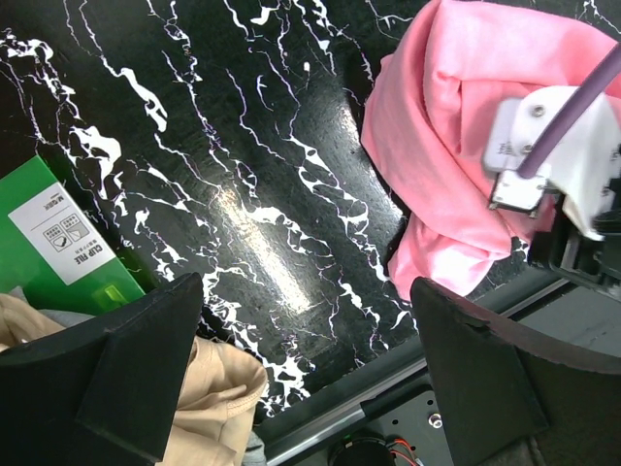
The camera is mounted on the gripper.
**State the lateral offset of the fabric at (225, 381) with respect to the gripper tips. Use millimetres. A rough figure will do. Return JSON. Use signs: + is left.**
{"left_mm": 73}

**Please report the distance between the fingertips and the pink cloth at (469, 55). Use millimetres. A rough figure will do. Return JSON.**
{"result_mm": 147}

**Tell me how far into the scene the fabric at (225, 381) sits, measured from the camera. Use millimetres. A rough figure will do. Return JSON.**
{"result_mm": 325}

